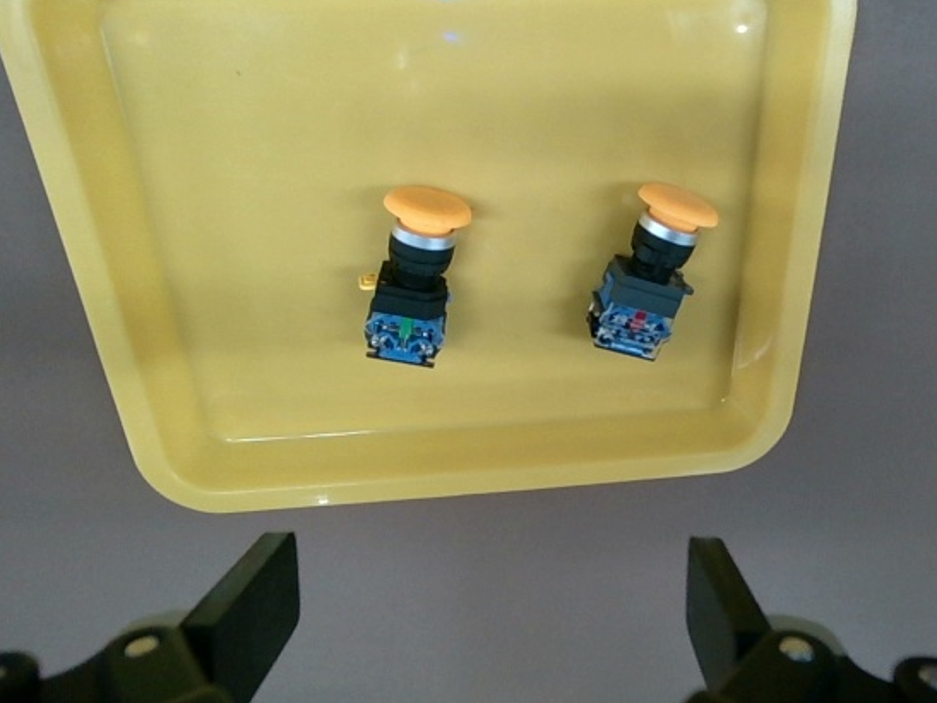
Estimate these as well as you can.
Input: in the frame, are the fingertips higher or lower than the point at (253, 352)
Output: In the frame, the fingertips appear lower than the point at (253, 352).
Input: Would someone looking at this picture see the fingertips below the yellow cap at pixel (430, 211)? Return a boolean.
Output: True.
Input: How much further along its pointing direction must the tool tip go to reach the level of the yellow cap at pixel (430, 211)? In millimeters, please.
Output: Looks like 134 mm.
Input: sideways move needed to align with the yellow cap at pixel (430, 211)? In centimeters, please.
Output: From here, 4 cm left.
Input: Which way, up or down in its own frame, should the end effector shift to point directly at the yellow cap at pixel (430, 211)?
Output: Go up.
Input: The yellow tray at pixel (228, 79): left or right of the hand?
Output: Left for the yellow tray at pixel (228, 79).
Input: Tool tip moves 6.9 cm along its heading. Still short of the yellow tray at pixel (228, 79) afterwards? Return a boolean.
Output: True
